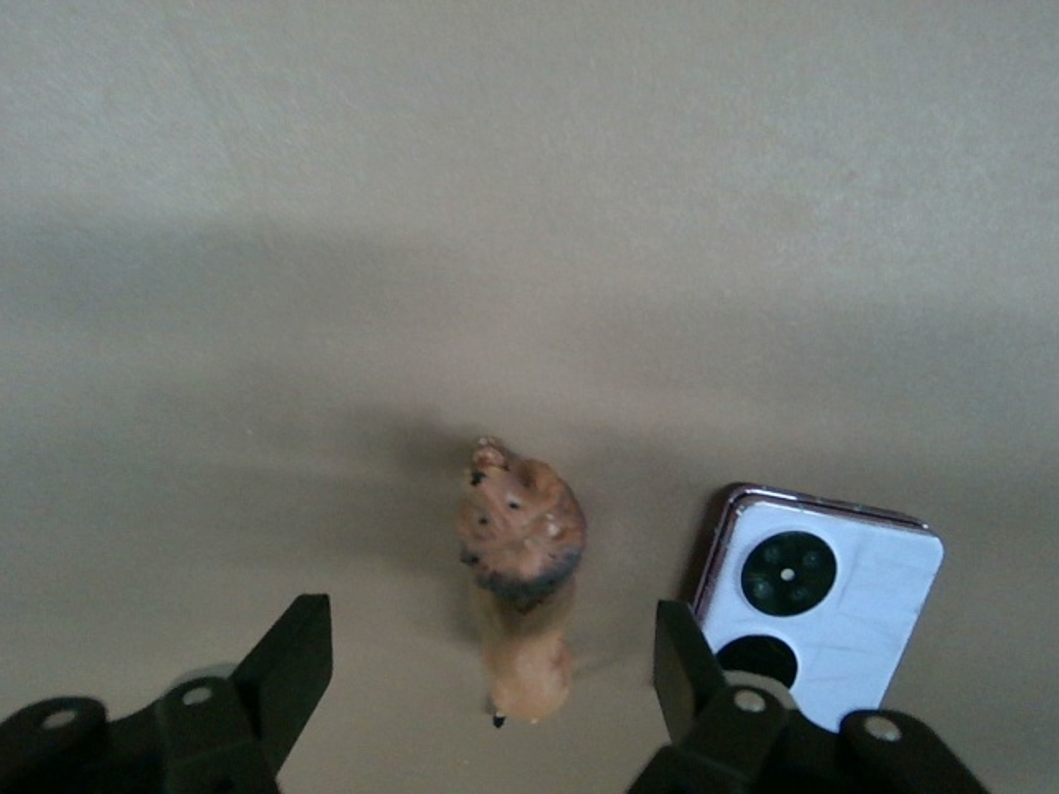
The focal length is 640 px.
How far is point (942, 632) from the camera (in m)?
0.23
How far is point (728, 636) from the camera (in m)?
0.21
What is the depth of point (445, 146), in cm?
18.9
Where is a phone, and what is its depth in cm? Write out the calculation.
Position in the image: (814, 586)
Edges: (709, 555), (907, 639)
Apparent span = √((907 - 709)² + (639 - 555)²) = 215 px
True span ≈ 7.4 cm
Distance from the camera = focal length × true span / apparent span = 640 × 7.4 / 215 = 22.0 cm
